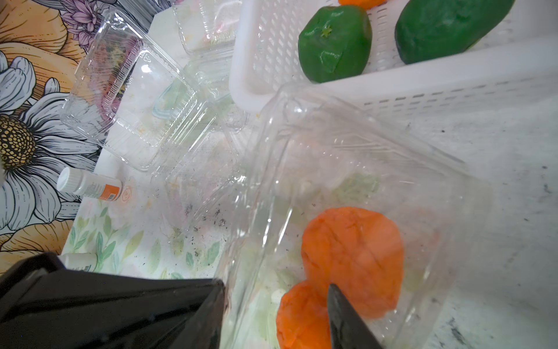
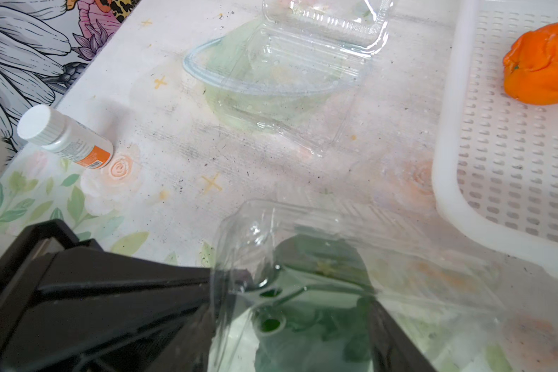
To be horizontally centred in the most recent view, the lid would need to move right.
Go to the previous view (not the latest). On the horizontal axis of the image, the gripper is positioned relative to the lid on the right.
